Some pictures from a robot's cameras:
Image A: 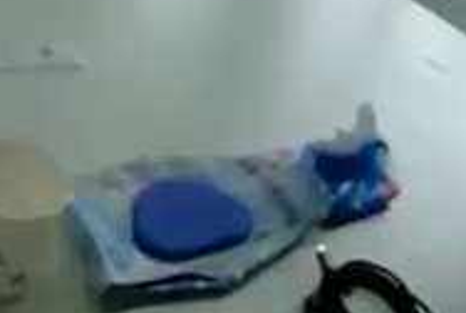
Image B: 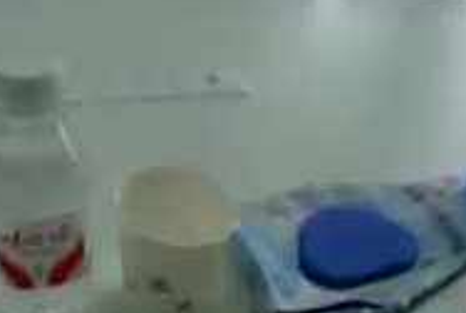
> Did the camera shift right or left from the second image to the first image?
right
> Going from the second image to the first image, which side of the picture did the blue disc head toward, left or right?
left
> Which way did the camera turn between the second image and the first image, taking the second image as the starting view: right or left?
right
